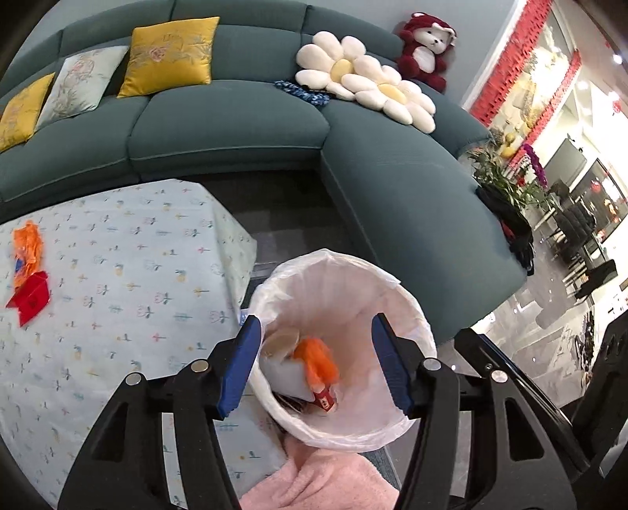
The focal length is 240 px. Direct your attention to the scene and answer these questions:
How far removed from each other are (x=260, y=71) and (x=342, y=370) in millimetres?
1236

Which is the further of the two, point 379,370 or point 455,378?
point 379,370

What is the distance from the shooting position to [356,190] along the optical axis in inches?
25.70

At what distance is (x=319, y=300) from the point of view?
39.8 centimetres

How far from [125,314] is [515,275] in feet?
3.191

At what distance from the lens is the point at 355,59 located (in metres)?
0.968

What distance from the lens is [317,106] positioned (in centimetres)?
85.4

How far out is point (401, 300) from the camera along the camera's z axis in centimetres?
33.5

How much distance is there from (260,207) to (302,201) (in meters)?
0.199

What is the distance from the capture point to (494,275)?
0.535 m

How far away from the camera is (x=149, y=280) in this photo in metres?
0.257

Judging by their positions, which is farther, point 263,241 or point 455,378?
point 263,241

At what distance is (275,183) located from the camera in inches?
42.88

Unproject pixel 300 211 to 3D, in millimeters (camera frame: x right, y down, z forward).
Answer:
(-62, -187, 1029)

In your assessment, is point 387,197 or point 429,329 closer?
point 429,329

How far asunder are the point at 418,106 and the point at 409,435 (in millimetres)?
1428

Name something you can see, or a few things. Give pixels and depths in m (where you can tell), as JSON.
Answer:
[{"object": "teal corner sofa", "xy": [236, 126], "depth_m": 0.651}, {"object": "grey pouch", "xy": [285, 379], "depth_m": 0.341}, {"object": "red packet", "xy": [33, 298]}, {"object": "orange wrapper", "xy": [316, 361], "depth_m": 0.335}, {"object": "pink cloth", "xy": [326, 479]}, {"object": "pale floral cloth", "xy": [130, 275], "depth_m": 0.250}]

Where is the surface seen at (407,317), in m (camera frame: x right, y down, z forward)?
(0.136, 0.092, 0.329)
